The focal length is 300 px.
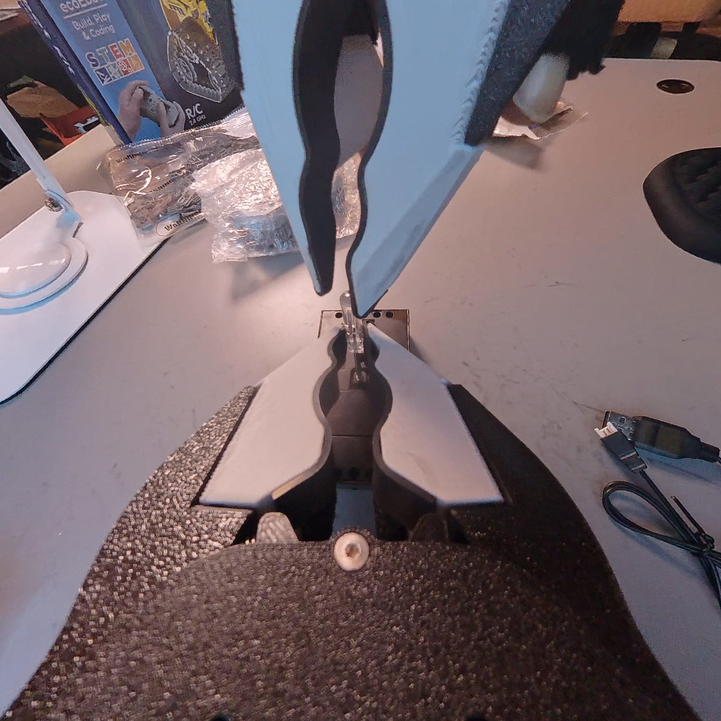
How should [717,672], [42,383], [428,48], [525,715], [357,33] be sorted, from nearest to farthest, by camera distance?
[525,715] < [428,48] < [357,33] < [717,672] < [42,383]

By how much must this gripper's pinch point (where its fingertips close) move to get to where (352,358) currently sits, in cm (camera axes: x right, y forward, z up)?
(-0.4, 1.9, -1.3)

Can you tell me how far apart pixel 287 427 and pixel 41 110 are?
252.5 centimetres

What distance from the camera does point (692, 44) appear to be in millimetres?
818

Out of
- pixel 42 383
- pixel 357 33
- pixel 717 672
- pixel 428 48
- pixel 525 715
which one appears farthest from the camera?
pixel 42 383

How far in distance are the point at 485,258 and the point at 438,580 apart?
24.0 centimetres

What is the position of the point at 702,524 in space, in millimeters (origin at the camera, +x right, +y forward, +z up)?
(161, 143, -78)

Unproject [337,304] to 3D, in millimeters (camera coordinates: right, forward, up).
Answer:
(-18, 230, 42)

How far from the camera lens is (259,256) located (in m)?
0.263

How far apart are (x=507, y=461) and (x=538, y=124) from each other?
39.2 cm

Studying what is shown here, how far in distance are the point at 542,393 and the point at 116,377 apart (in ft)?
0.926

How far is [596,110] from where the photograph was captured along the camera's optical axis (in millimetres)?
335

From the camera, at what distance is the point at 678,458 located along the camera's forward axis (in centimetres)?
15.1

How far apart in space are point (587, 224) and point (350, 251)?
0.839ft

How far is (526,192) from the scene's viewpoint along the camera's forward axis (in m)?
0.276

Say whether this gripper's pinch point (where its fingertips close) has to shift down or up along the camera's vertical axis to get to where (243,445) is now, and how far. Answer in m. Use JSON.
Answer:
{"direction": "down", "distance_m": 0.036}

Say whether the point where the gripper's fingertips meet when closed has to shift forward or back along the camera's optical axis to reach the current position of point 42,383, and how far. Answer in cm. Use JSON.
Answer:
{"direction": "forward", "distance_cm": 6.2}

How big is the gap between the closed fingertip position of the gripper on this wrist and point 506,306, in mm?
123

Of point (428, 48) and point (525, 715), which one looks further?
point (428, 48)

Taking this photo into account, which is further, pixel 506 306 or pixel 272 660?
pixel 506 306

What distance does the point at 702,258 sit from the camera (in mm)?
220

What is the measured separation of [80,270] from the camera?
264mm

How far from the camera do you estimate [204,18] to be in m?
0.338

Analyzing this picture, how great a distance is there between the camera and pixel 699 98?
32.8 centimetres

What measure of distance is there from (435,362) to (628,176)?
26.9cm

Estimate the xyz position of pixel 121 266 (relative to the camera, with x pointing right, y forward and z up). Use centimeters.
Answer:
(-21.0, 26.6, 8.3)

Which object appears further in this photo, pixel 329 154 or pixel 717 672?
pixel 717 672
